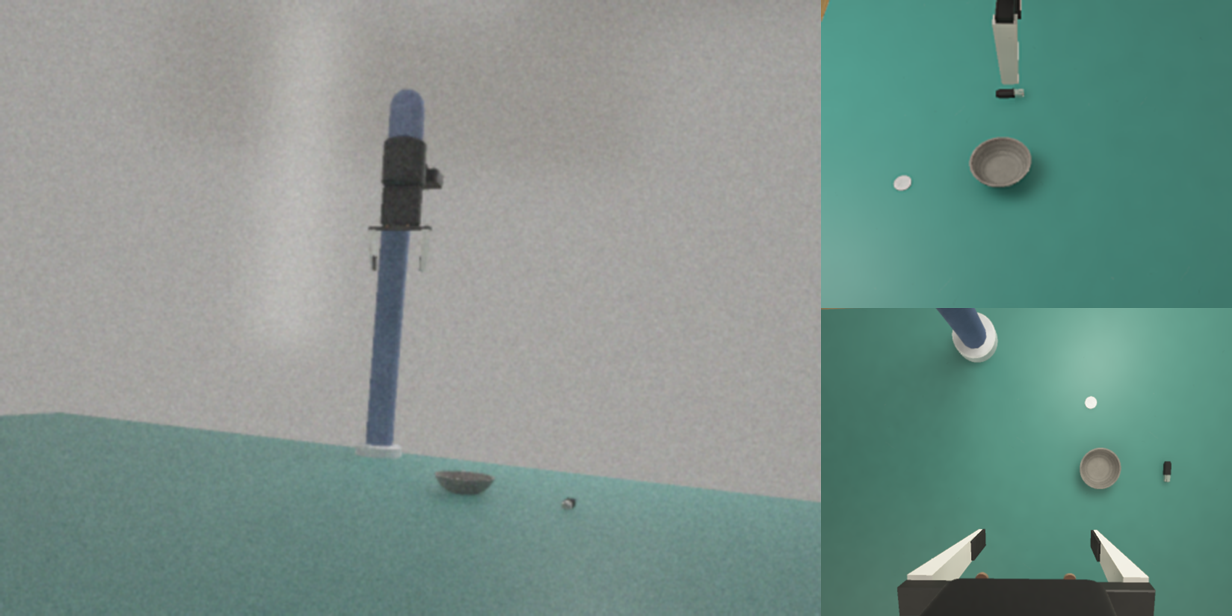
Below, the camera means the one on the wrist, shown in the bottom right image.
Input: Is the plug less than 10 inches from the gripper's fingertips?
Output: Nope
Input: Is the coin less than 30 inches from the gripper's fingertips?
Output: Yep
Input: Is the bowl less than 10 inches from the gripper's fingertips?
Output: Nope
